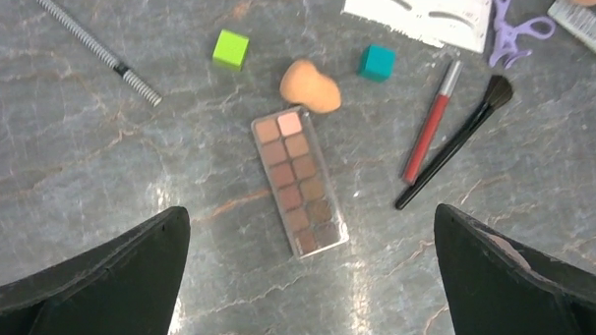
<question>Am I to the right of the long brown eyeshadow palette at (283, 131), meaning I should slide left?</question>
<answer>yes</answer>
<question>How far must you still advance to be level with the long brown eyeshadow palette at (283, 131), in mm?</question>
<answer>Approximately 182 mm.</answer>
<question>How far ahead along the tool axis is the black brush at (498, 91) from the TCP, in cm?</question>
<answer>The black brush at (498, 91) is 24.1 cm ahead.</answer>
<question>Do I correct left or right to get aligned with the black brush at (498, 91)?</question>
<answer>Going by the photo, right.</answer>
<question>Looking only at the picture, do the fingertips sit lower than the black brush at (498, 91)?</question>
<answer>Yes.</answer>
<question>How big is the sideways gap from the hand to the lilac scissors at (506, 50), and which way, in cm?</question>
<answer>19.0 cm right.</answer>
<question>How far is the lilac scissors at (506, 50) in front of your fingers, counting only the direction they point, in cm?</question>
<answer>26.2 cm ahead.</answer>
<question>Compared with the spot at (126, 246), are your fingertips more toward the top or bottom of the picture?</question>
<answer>The fingertips are nearer the top of the picture than the spot at (126, 246).</answer>
